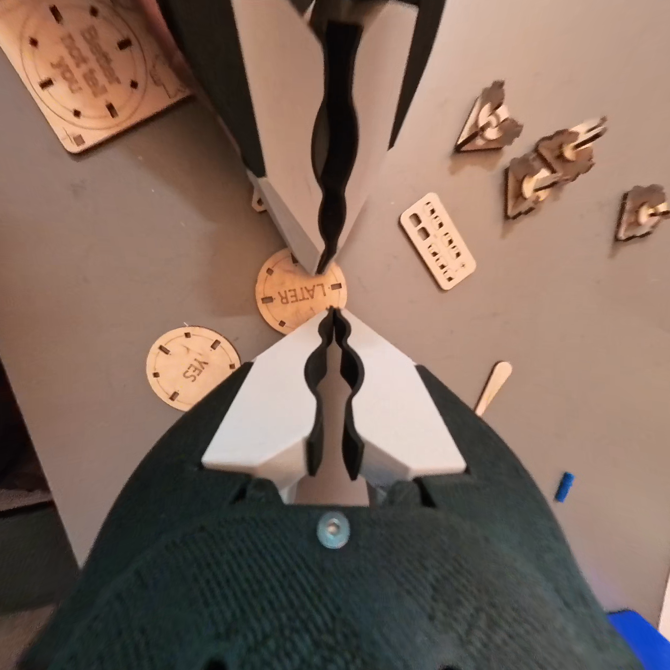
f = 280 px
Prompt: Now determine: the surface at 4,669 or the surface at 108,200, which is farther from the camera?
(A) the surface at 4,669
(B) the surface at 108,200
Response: (A) the surface at 4,669

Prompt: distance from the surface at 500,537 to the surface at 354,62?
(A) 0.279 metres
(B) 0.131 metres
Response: (B) 0.131 metres

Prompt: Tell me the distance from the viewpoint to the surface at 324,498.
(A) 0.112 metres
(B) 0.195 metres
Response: (B) 0.195 metres

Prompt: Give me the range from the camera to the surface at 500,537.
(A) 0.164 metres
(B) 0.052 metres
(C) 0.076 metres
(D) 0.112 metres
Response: (B) 0.052 metres

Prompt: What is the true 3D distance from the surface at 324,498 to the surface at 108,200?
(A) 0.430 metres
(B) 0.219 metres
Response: (B) 0.219 metres

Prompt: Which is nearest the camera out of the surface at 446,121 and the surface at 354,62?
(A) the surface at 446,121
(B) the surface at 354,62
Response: (B) the surface at 354,62

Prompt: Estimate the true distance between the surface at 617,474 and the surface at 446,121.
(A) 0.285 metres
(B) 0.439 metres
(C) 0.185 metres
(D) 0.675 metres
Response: (A) 0.285 metres

